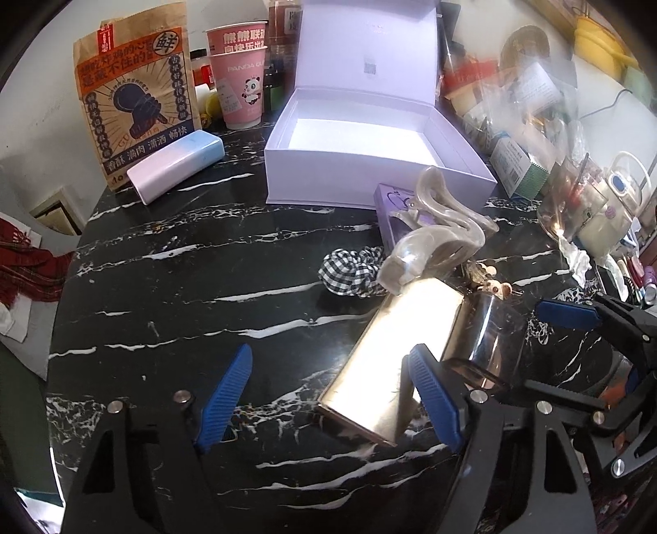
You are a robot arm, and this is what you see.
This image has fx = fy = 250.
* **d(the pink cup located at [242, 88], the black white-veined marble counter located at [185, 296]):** 300 mm
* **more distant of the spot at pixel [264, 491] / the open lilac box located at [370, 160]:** The open lilac box located at [370, 160]
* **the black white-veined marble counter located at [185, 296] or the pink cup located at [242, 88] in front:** The black white-veined marble counter
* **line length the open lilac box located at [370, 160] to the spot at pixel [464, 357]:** 164 mm
